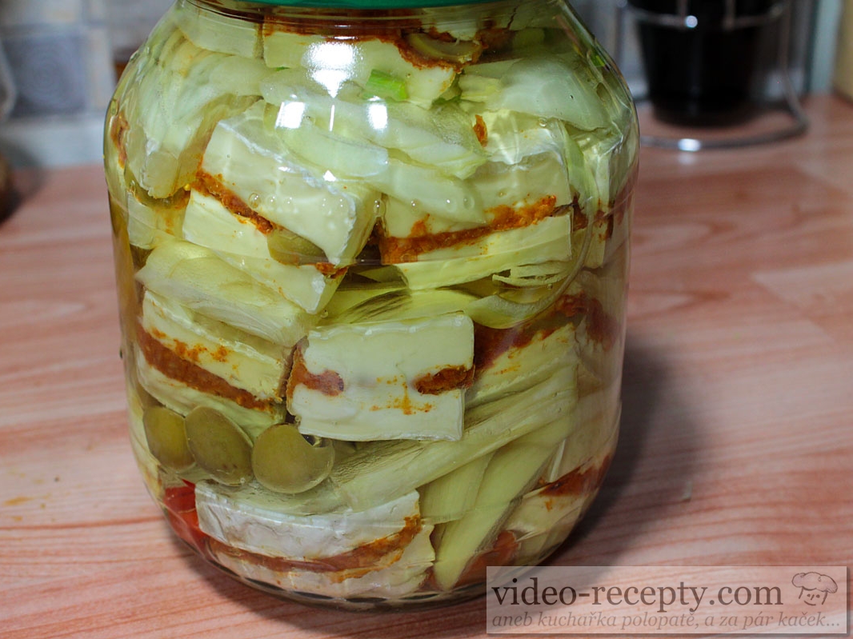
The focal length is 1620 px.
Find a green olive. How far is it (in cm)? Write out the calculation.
Position in the image: (291, 460)
Edge pixels: (253, 456), (331, 463)
Size in the image = sqrt((331 - 253)**2 + (463 - 456)**2) = 78 px
Physical size ~ 2.0 cm
Depth = focal length * physical size / size in the image = 1620 * 2.0 / 78 = 41.5 cm
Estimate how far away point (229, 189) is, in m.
0.396
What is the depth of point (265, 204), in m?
0.392
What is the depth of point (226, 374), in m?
0.412
